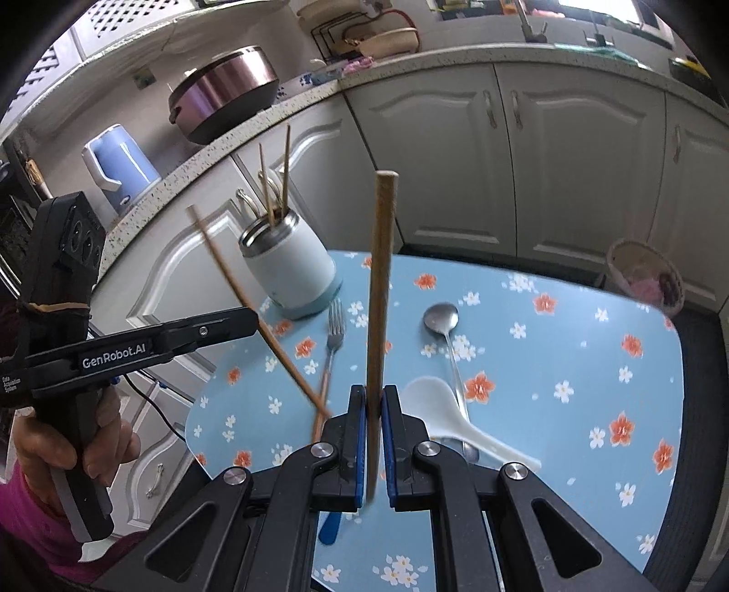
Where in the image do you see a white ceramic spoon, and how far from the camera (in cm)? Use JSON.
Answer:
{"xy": [438, 410], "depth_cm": 23.4}

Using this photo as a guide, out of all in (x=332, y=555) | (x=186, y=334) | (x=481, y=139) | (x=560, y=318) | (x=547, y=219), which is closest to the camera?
(x=186, y=334)

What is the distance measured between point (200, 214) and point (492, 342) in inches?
21.53

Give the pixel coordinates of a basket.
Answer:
(647, 273)

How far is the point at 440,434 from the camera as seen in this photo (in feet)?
0.725

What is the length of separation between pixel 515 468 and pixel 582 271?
991mm

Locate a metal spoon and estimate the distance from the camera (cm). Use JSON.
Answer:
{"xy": [441, 319], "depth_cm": 29.3}

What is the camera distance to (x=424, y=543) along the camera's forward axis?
0.173m

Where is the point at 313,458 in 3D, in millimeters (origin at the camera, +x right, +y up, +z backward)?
(-15, -39, -74)

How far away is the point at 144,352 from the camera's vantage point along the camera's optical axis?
8.9 centimetres

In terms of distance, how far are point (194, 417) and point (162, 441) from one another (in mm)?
258

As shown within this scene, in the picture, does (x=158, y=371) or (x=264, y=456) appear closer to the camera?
(x=264, y=456)

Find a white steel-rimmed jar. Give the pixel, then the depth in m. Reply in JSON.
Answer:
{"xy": [292, 269], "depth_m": 0.326}

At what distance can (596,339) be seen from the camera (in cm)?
21.6

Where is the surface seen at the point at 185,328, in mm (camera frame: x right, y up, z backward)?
(-88, -2, -116)

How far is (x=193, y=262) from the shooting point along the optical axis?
47.3 cm

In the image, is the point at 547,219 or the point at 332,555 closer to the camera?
the point at 332,555

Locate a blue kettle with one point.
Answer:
(121,160)

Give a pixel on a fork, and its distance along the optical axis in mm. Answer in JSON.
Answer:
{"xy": [336, 328], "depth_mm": 347}

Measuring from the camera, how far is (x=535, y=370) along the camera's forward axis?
0.228 metres

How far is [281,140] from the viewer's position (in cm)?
55.2

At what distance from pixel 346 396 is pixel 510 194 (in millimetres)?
763

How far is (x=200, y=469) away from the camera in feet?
1.021
